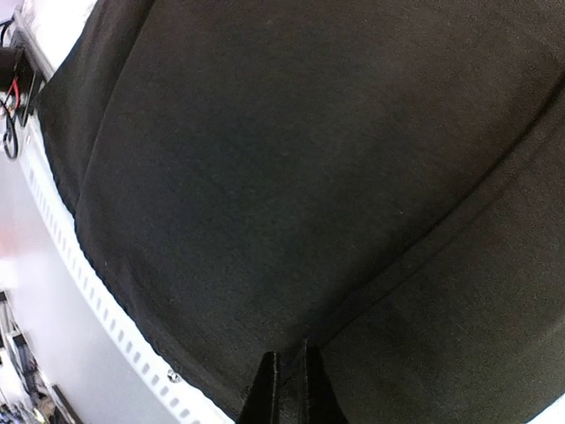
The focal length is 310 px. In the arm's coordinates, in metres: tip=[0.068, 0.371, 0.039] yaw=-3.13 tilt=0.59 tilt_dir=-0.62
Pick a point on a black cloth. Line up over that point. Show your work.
Black cloth: pixel (334, 172)
Where the gripper would land: (307, 331)
Error right in the picture ~ 0.010 m
Error up in the picture ~ 0.063 m
Picture right, in the arm's axes = (cos(yaw), sin(yaw)) = (cos(-3.13), sin(-3.13)) = (-1.000, -0.012)
Picture up, in the arm's axes = (-sin(yaw), cos(yaw)) = (0.012, -1.000)
Move = error right * picture right + error up * picture up = 0.010 * (-1.000, -0.012) + 0.063 * (0.012, -1.000) = (-0.009, -0.063) m
Goal = tip + move = (0.068, 0.371) + (-0.009, -0.063) = (0.059, 0.308) m
Length of the move = sqrt((-0.009)**2 + (-0.063)**2) = 0.064 m
Lined up to begin with (within 0.02 m)? 0.064 >= 0.02, so no
